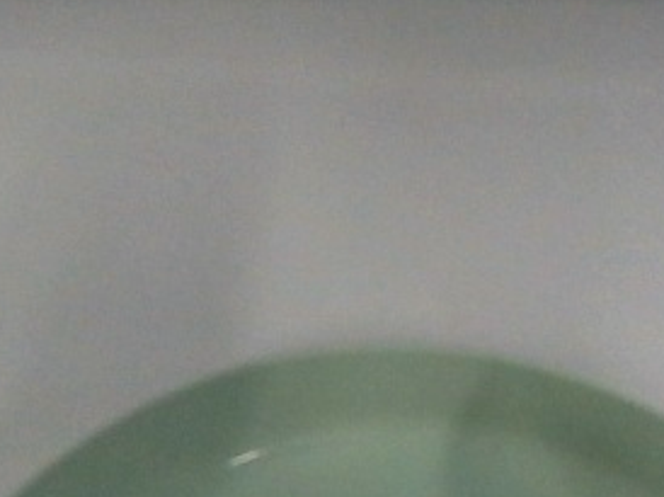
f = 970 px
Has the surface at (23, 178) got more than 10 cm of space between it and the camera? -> yes
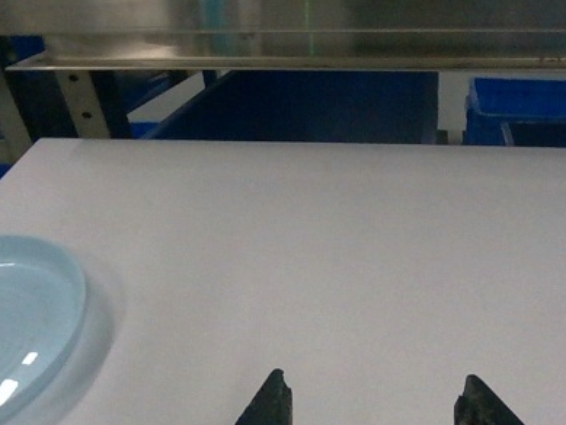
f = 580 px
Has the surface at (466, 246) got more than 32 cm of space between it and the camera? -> yes
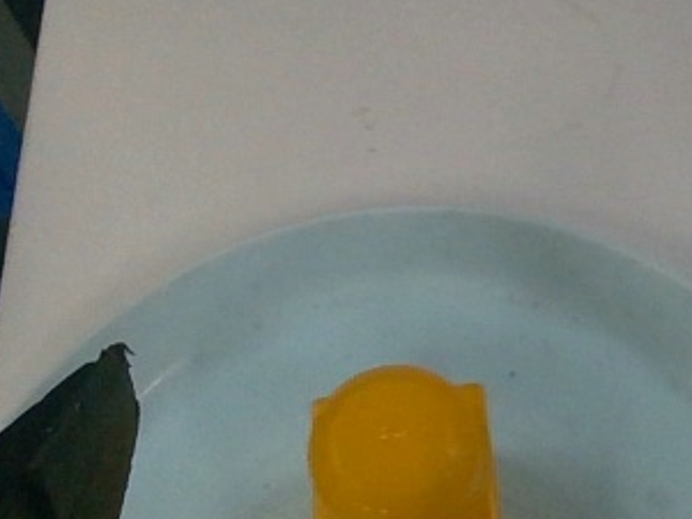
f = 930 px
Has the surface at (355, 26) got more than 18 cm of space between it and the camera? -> yes
